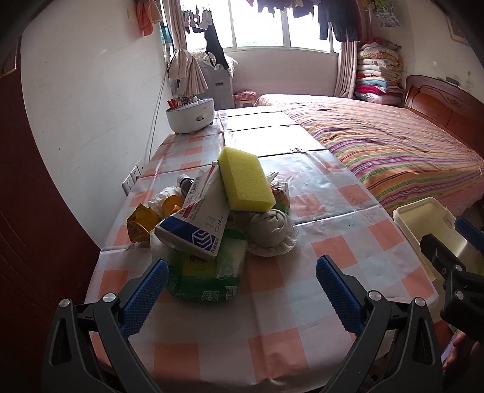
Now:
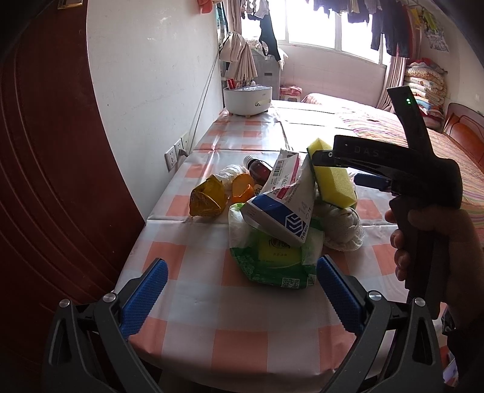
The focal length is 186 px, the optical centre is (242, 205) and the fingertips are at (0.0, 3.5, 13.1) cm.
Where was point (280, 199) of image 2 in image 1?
[185, 218]
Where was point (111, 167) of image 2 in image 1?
[64, 211]
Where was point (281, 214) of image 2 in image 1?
[187, 232]
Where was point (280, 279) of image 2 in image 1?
[200, 293]
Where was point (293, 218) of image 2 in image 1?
[200, 234]
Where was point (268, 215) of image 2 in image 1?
[175, 235]
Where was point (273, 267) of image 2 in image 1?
[194, 283]
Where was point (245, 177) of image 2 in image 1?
[174, 198]
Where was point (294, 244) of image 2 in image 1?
[208, 258]
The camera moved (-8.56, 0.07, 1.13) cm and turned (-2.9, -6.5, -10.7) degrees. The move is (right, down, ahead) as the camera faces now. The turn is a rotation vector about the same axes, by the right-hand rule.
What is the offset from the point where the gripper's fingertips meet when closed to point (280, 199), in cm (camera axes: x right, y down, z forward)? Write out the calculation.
Match in image 1: (185, 218)
Lens distortion: small
With the camera's turn undone = (185, 218) rotated by (2.9, 6.5, 10.7) degrees = (207, 200)
Disparity in x = 207 - 280 = -73 px
Pixels from centre = 207 - 242 = -35 px
Depth = (focal length * move right - pixels from centre * move ahead) / disparity = (186 * (-8.56) - (-35) * 1.13) / (-73) = (-1592.16 - (-39.55)) / (-73) = -1552.61 / (-73) = 21.3 cm
Right of the camera ~ 4.5 cm
Down from the camera ~ -0.7 cm
Offset = (right, down, depth) - fingertips = (4.5, -0.7, 21.3) - (0.0, 3.5, 13.1) = (4.5, -4.2, 8.2) cm
Between the fingers? no
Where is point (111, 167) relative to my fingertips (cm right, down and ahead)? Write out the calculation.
Match in image 1: (64, 211)
Lens distortion: too large to triangulate
Depth ~ 24.9 cm
Right of the camera ~ -21.6 cm
Down from the camera ~ -6.3 cm
Offset = (right, down, depth) - fingertips = (-21.6, -6.3, 24.9) - (0.0, 3.5, 13.1) = (-21.6, -9.8, 11.8) cm
Between the fingers? no
